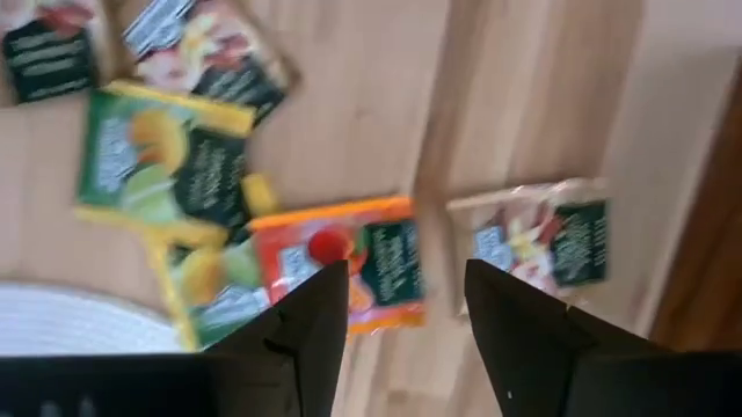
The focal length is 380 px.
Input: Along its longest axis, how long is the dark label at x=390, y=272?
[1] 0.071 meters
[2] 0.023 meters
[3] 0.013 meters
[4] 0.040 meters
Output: 4
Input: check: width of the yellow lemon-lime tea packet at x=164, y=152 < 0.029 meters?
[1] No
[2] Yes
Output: 1
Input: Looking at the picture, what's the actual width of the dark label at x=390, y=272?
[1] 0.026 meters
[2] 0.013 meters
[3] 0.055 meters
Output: 1
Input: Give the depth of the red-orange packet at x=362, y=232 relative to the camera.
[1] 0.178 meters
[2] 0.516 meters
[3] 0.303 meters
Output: 1
